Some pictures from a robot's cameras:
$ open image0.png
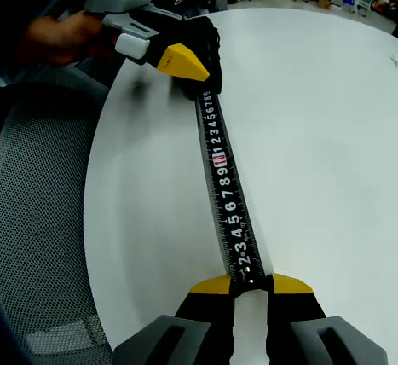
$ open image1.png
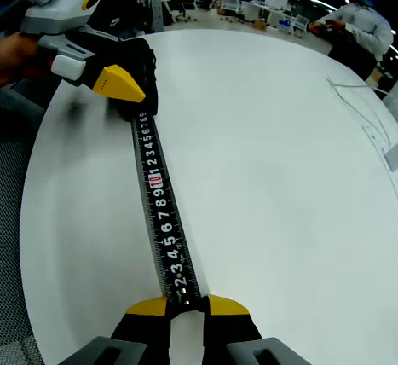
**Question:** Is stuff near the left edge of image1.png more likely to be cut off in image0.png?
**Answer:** no

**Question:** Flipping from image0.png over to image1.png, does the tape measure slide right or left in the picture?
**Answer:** left

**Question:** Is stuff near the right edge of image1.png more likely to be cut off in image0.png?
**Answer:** yes

